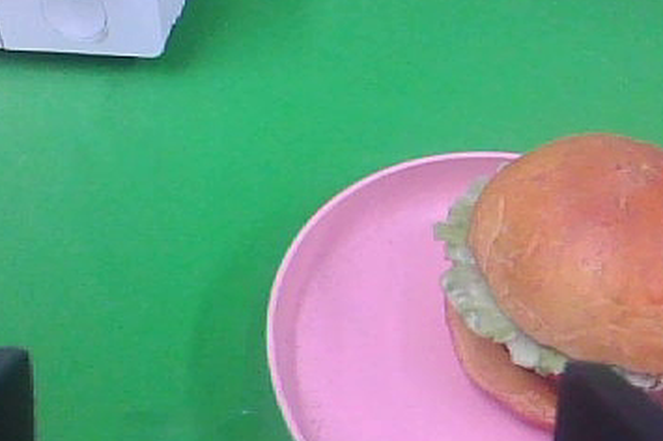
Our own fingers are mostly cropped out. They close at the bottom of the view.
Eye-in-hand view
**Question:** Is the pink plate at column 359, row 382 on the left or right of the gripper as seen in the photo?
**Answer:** right

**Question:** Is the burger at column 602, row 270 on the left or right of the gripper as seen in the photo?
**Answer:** right

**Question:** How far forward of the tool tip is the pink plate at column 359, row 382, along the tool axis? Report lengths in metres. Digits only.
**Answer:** 0.238

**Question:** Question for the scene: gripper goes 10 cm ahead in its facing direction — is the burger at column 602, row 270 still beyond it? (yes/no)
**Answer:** Yes

